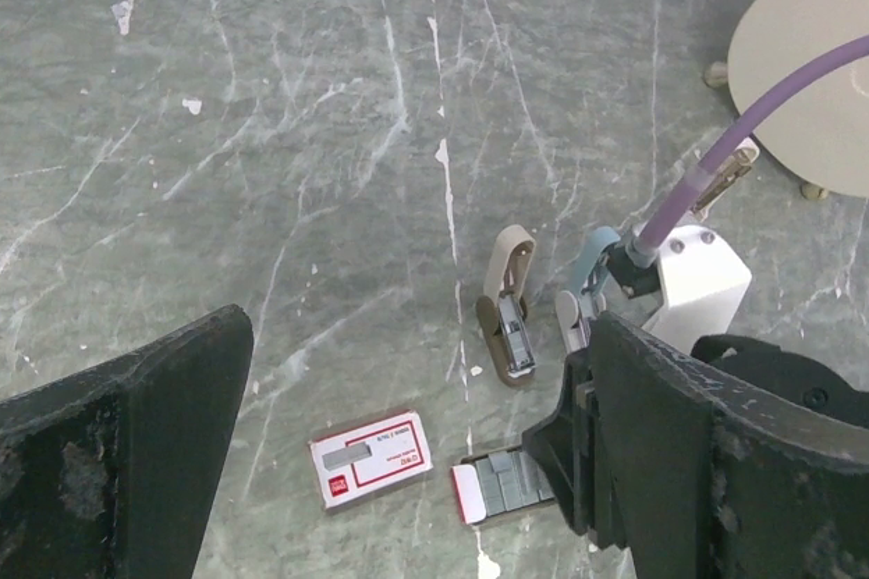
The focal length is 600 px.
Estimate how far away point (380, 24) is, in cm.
47.7
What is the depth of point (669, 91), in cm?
57.9
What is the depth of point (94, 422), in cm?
8.2
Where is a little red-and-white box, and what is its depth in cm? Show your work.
Pixel: (368, 457)
Edge pixels: (318, 476), (425, 440)
Apparent size = √((425 − 318)² + (476 − 440)²) = 113 px
Physical size ≈ 6.6 cm
Depth = focal length × physical size ÷ apparent size = 600 × 6.6 ÷ 113 = 35.0 cm
